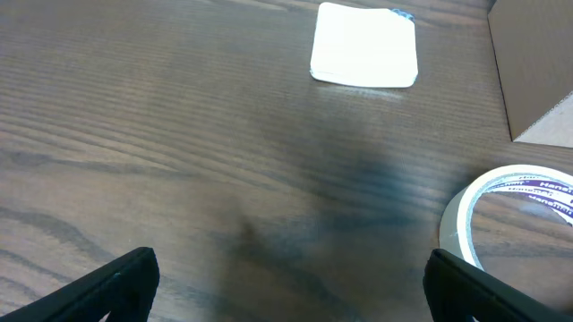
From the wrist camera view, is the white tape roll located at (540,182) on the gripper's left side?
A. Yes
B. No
B
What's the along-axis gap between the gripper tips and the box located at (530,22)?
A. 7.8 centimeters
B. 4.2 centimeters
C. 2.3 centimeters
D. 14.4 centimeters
D
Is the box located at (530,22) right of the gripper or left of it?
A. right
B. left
A
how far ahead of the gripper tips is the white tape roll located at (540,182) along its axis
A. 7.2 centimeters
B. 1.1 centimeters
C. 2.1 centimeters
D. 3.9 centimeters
A
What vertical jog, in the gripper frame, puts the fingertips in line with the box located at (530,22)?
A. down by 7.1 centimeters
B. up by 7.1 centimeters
B
